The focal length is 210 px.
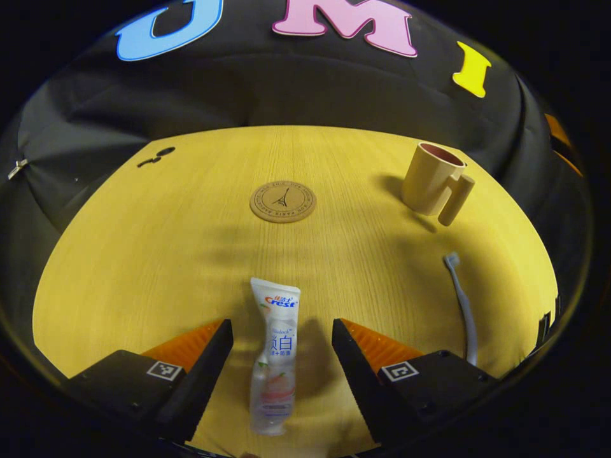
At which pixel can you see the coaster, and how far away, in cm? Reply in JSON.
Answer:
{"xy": [283, 201], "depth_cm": 27.4}

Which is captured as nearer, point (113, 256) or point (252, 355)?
point (252, 355)

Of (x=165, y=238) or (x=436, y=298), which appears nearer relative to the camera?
(x=436, y=298)

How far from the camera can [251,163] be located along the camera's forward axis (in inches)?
13.75

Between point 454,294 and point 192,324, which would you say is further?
point 454,294

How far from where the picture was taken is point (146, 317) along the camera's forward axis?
0.466ft

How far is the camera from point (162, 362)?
0.06 meters

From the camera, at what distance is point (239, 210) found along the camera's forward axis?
26.0cm

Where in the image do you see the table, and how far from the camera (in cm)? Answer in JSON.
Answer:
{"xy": [144, 254], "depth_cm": 19.4}

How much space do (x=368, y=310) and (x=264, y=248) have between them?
13.3 cm

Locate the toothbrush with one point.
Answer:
(464, 305)

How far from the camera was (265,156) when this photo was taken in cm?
37.2

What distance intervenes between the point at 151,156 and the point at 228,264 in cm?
43.9

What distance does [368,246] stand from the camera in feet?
0.77

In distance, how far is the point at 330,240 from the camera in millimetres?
236

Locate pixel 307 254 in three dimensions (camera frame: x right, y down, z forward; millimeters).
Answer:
(3, 31, 220)

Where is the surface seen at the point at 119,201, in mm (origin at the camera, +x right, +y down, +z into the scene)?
(-340, -61, 257)

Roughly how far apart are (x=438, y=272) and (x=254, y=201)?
0.874 ft

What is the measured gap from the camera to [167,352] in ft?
0.24

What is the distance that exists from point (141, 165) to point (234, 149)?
0.24 meters
